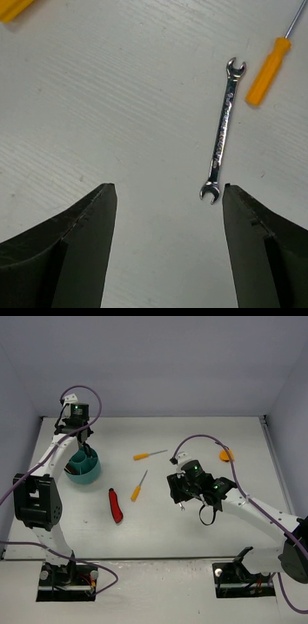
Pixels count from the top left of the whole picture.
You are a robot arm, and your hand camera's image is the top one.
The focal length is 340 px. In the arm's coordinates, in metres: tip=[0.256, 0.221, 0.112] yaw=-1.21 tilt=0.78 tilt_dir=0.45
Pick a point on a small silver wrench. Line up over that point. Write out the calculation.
Small silver wrench: at (222, 130)
Spot straight below the gripper: (183, 159)
Offset right in the picture ≈ 0.030 m
Offset up in the picture ≈ 0.023 m
Picture right, in the arm's axes = (cos(yaw), sin(yaw)) = (cos(-1.21), sin(-1.21)) = (0.353, -0.936)
Picture up, in the arm's axes = (-sin(yaw), cos(yaw)) = (0.936, 0.353)
Move = offset right · picture right + offset up · picture up = 0.030 · (0.353, -0.936) + 0.023 · (0.936, 0.353) = (0.032, -0.020) m
New position = tip + move = (0.256, 0.221) + (0.032, -0.020) = (0.288, 0.201) m
Length of the move = √(0.032² + (-0.020)²) = 0.038 m
Already lined up (within 0.02 m)? 0.038 ≥ 0.02, so no
